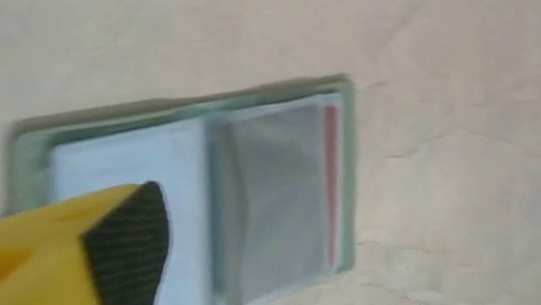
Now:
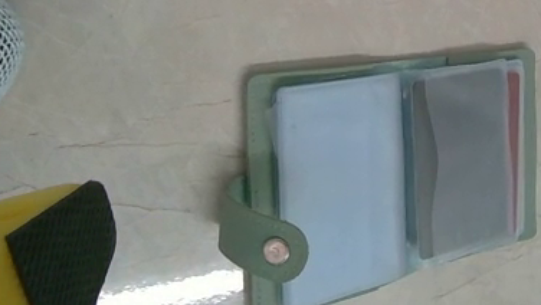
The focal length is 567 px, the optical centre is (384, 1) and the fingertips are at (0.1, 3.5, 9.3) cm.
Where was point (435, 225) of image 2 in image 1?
[244, 273]
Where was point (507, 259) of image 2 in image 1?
[323, 293]
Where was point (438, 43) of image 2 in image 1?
[252, 81]
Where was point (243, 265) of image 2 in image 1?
out of view
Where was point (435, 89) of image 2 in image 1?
[245, 132]
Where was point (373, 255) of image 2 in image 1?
out of view
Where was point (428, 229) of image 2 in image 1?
[236, 279]
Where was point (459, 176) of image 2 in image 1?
[273, 219]
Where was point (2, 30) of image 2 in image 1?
out of view
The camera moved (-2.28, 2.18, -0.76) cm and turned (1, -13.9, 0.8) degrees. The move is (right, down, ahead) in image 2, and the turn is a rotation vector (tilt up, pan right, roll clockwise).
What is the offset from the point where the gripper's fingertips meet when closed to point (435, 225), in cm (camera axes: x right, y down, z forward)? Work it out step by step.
In image 1: (244, 273)
Lens distortion: small
Without the rotation = (244, 273) rotated by (-1, 13.9, -0.8) degrees = (387, 278)
Shift in y = 278 − 225 = 53 px
Pixels from centre = 278 − 1 = 277 px
Depth = (focal length × move down − pixels from centre × move ahead) ÷ shift = (567 × 2.18 − 277 × (-0.76)) ÷ 53 = (1236.06 − (-210.52)) ÷ 53 = 1446.58 ÷ 53 = 27.3 cm
Right of the camera = (x − centre x) × depth ÷ focal length = (435 − 384) × 27.3 ÷ 567 = 2.5 cm
Down from the camera = (y − centre y) × depth ÷ focal length = (225 − 1) × 27.3 ÷ 567 = 10.8 cm
Offset = (right, down, depth) − fingertips = (2.5, 10.8, 27.3) − (0.1, 3.5, 9.3) = (2.4, 7.3, 18.0) cm
Between the fingers? no
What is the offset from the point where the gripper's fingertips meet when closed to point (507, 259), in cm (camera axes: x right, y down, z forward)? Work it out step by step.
In image 1: (323, 293)
Lens distortion: small
Without the rotation = (323, 293) rotated by (-1, 13.9, -0.8) degrees = (466, 307)
Shift in y = 307 − 259 = 48 px
Pixels from centre = 307 − 1 = 306 px
Depth = (focal length × move down − pixels from centre × move ahead) ÷ shift = (567 × 2.18 − 306 × (-0.76)) ÷ 48 = (1236.06 − (-232.56)) ÷ 48 = 1468.62 ÷ 48 = 30.6 cm
Right of the camera = (x − centre x) × depth ÷ focal length = (507 − 384) × 30.6 ÷ 567 = 6.6 cm
Down from the camera = (y − centre y) × depth ÷ focal length = (259 − 1) × 30.6 ÷ 567 = 13.9 cm
Offset = (right, down, depth) − fingertips = (6.6, 13.9, 30.6) − (0.1, 3.5, 9.3) = (6.5, 10.4, 21.3) cm
Between the fingers? no
